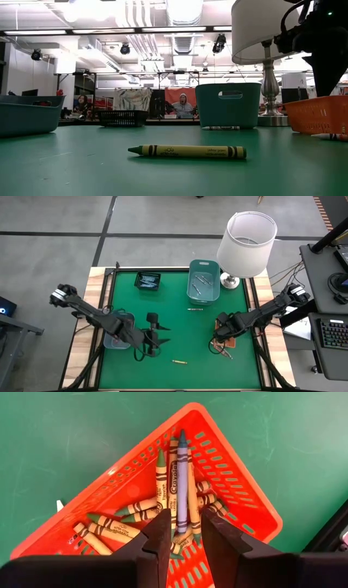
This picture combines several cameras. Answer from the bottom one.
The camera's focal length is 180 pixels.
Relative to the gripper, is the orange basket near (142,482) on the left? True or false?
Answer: true
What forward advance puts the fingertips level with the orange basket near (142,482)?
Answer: Approx. 2.4 inches.
